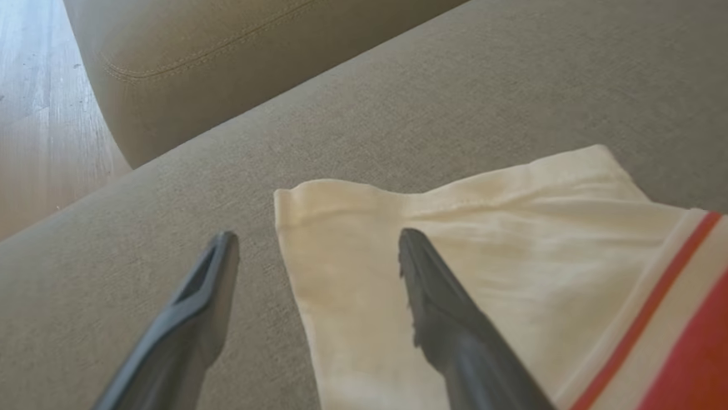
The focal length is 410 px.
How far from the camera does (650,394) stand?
0.417 feet

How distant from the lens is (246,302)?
0.163 metres

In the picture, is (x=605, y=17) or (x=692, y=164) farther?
(x=605, y=17)

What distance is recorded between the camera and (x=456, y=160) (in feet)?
0.618

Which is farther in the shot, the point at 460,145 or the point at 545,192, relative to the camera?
the point at 460,145

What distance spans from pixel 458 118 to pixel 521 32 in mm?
78

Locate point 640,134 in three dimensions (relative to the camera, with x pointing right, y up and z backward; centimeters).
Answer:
(11.7, 3.0, -18.3)

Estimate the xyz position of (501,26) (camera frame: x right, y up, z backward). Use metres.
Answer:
(0.081, 0.105, -0.243)

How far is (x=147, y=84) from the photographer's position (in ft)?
1.173

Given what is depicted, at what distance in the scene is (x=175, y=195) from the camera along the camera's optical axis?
0.676ft

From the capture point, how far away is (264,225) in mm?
182

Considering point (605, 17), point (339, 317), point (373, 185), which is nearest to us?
point (339, 317)

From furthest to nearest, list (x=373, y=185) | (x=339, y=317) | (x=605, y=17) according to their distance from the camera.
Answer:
(x=605, y=17) > (x=373, y=185) > (x=339, y=317)

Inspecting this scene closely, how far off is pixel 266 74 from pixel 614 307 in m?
0.351

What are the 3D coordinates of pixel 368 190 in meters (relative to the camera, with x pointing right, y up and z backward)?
(0.002, 0.006, -0.175)

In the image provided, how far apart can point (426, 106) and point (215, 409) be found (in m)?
0.165

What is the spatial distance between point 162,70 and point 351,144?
256 millimetres

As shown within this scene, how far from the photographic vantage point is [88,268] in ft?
0.608

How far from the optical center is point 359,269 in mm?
158

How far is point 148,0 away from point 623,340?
0.453 meters

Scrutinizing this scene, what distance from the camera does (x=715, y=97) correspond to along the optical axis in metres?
0.189

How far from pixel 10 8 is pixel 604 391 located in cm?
174.7
